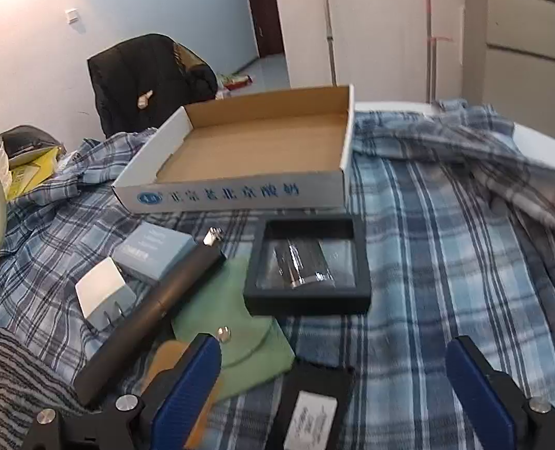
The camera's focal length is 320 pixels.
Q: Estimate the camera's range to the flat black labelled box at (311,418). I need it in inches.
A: I'd say 5.2 in.
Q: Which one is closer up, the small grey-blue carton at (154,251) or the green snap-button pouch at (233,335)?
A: The closer one is the green snap-button pouch.
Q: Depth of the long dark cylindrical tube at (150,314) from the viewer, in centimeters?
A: It's 19.5 cm away.
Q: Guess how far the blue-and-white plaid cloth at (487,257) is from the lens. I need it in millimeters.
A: Its depth is about 193 mm.
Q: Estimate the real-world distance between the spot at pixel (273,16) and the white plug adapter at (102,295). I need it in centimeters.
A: 448.5 cm or so.
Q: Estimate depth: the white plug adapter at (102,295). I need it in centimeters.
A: Approximately 22.1 cm.
